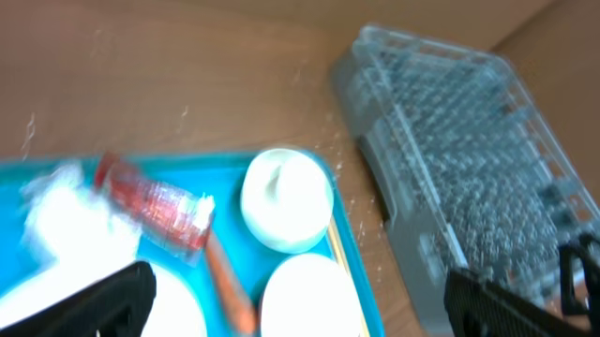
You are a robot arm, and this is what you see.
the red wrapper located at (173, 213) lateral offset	14.2 centimeters to the left
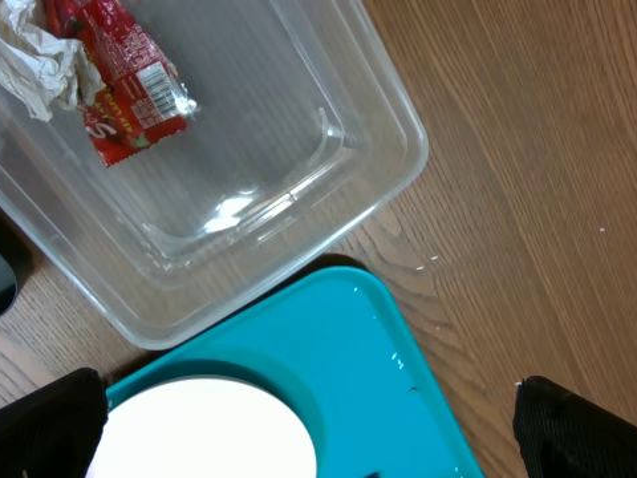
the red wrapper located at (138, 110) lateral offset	10.5 centimeters to the left
